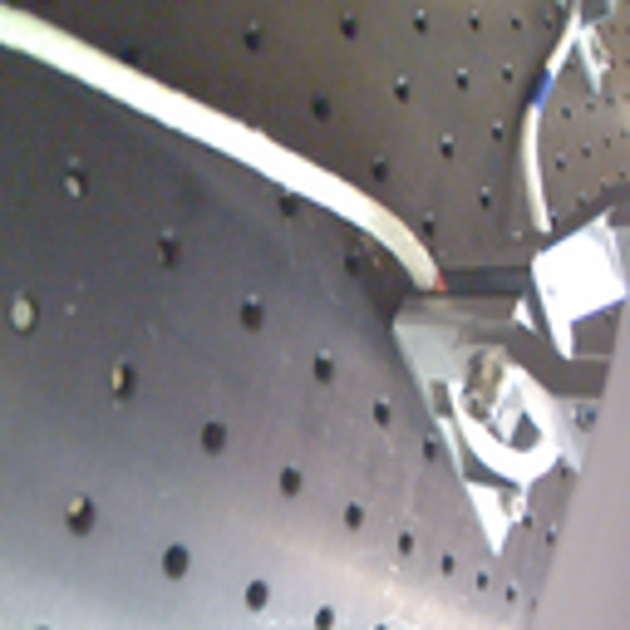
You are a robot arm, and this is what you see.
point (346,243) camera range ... 5.6 in
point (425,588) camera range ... 6.3 in
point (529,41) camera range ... 8.0 in
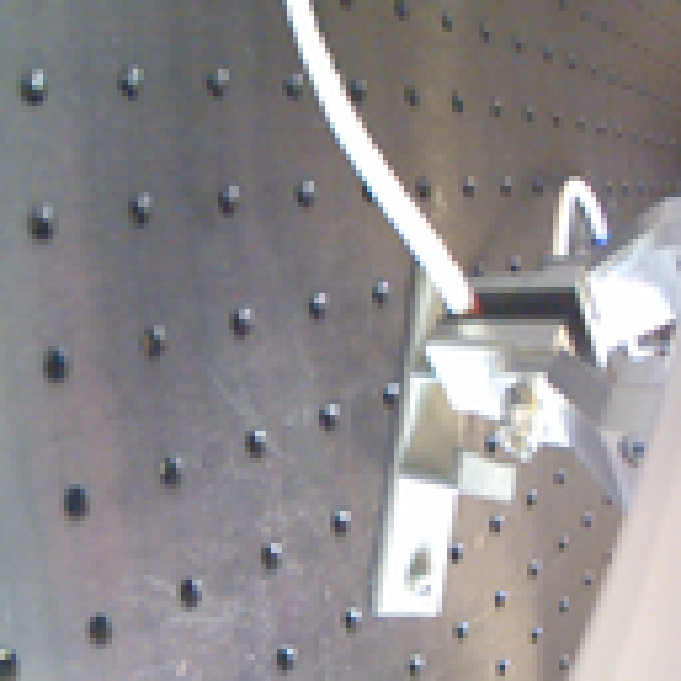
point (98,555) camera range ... 4.8 in
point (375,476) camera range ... 6.7 in
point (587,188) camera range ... 9.9 in
